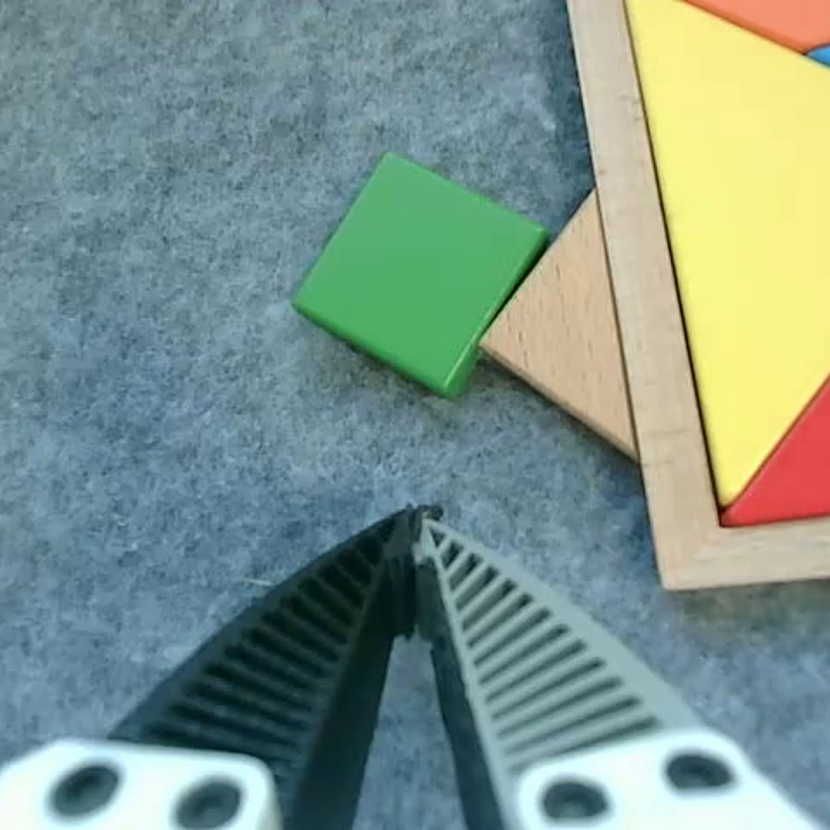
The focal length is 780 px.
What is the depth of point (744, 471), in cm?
12.4
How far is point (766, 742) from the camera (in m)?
0.127
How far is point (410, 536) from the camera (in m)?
0.126
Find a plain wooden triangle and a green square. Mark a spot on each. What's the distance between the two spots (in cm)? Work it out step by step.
Plain wooden triangle: pixel (573, 339), depth ~ 13.7 cm
Green square: pixel (419, 274), depth ~ 14.5 cm
Gap across the image ~ 3.0 cm
Depth gap = 14.5 - 13.7 = 0.8 cm
Straight-line distance = sqrt(gap across the image**2 + depth gap**2) = sqrt(3.0**2 + 0.8**2) = 3.1 cm
